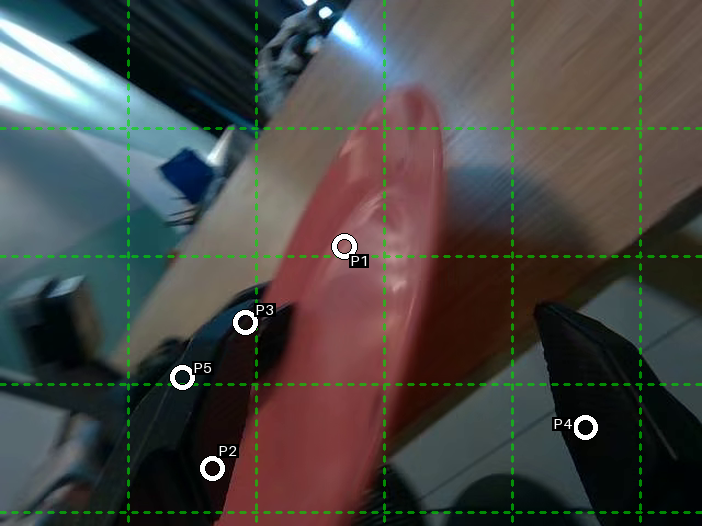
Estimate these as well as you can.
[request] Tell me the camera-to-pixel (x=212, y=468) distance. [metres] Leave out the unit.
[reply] 0.074
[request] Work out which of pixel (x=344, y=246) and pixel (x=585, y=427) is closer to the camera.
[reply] pixel (x=585, y=427)
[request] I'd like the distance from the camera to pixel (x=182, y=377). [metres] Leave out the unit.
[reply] 0.076
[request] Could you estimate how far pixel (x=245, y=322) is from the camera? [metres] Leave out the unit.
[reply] 0.096
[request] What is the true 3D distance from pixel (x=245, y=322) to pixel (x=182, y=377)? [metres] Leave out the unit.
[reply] 0.022
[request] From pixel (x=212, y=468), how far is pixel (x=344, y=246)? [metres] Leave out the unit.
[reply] 0.137
